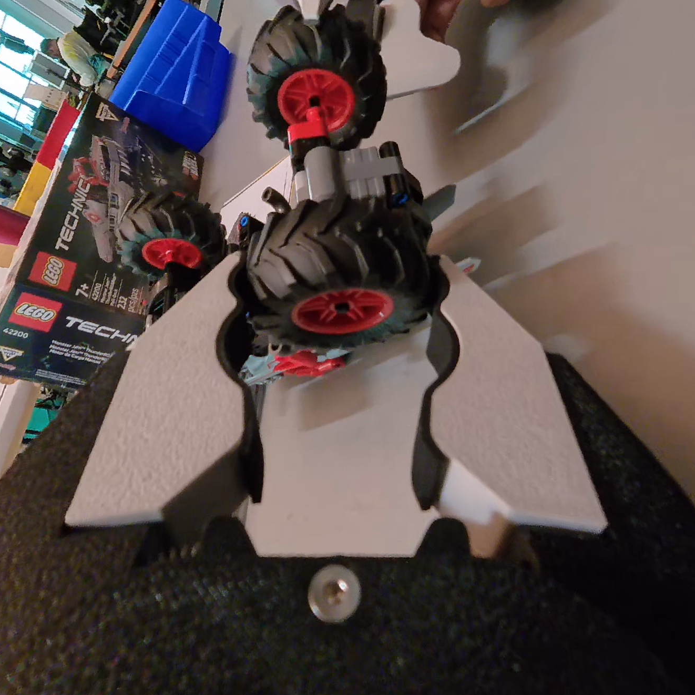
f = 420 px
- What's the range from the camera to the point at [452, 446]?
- about 75 millimeters
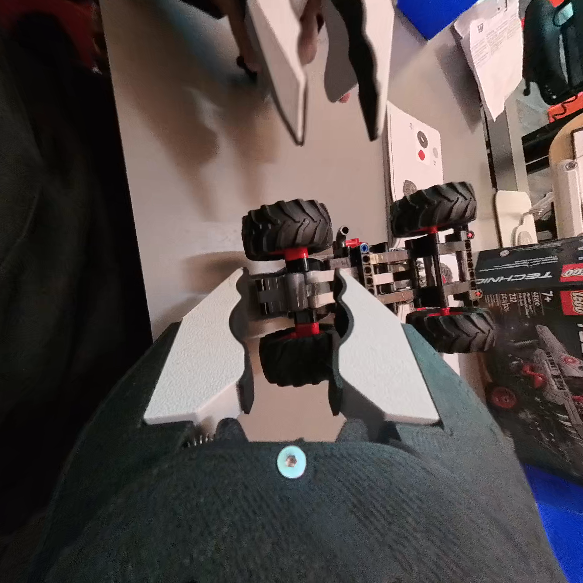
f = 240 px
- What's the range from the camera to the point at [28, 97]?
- about 156 millimeters
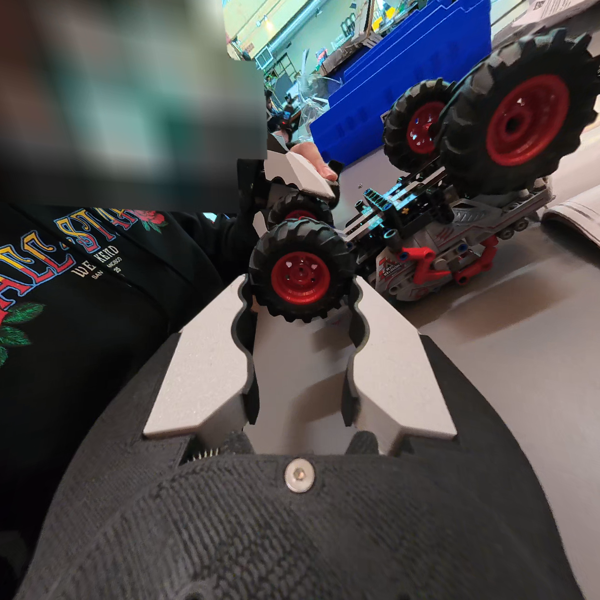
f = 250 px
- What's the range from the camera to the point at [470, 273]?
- about 170 millimeters
